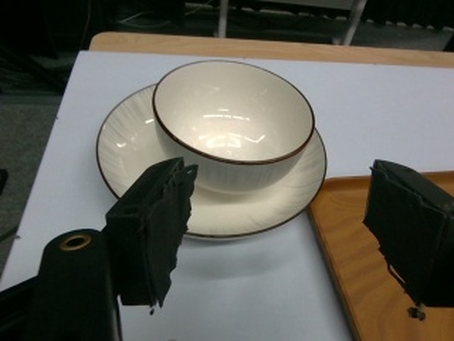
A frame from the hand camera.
**Question:** Tell me if the bowl at [233, 114] would slide into a 67 mm opening without touching the sides. Answer yes or no.
**Answer:** No

**Question:** Guess how far the white streaked plate is from the lens.
**Answer:** 229 mm

**Question:** Next, the distance between the white streaked plate at [230, 216] and the bowl at [233, 114].
**Answer:** 91 mm

